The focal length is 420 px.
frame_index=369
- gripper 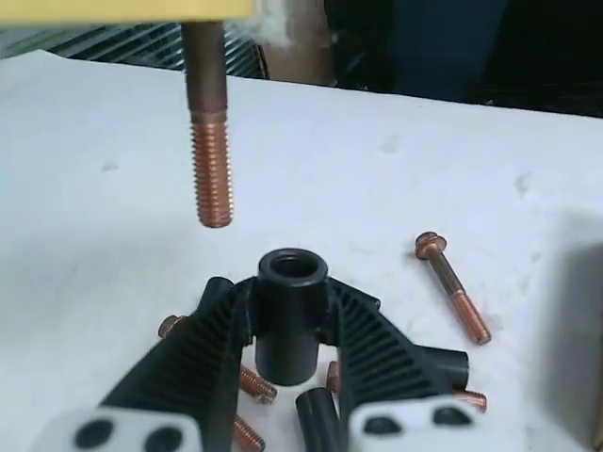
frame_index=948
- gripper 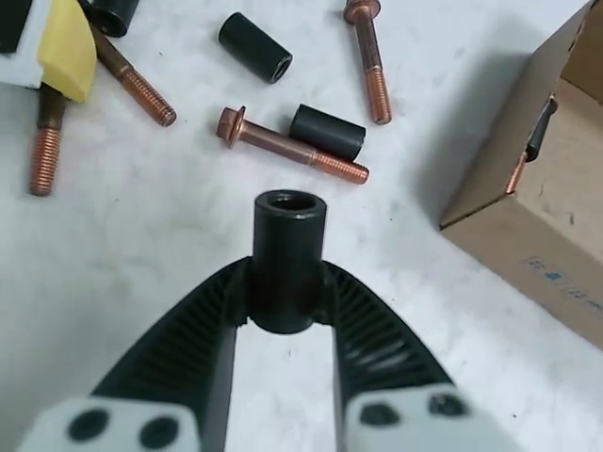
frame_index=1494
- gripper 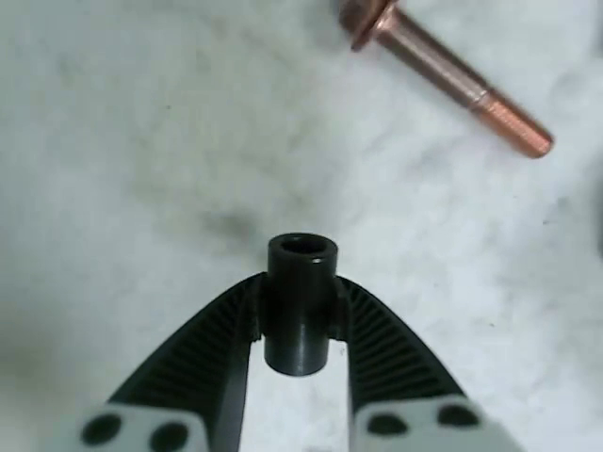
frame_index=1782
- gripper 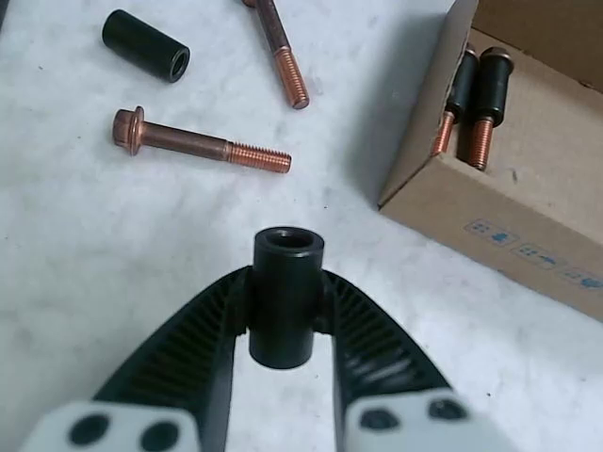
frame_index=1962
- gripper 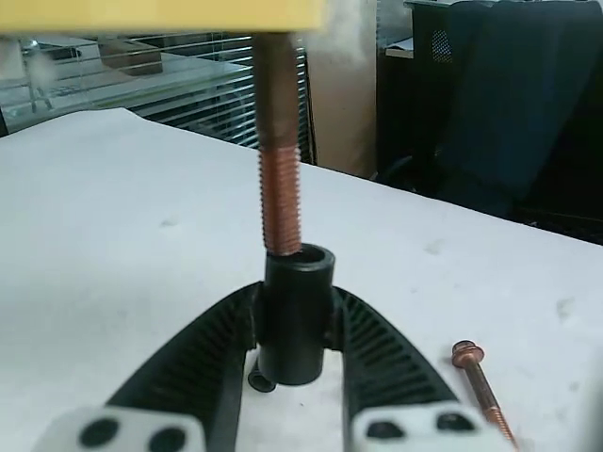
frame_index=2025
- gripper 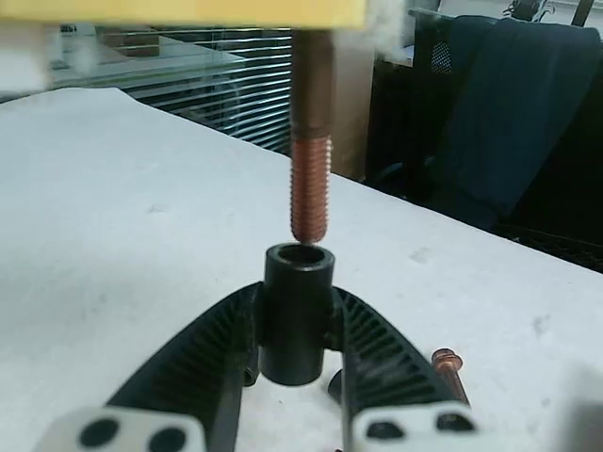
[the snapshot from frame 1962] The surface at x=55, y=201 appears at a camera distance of 438 mm.
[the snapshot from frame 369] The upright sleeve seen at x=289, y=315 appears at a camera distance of 120 mm.
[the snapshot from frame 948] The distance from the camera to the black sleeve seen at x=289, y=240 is 113 mm.
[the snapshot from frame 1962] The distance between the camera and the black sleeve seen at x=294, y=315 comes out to 117 mm.
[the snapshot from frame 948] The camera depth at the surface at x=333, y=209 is 196 mm.
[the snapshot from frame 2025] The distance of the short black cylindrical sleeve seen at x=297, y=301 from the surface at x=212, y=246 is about 255 mm.
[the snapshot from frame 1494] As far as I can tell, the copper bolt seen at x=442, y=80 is 114 mm from the camera.
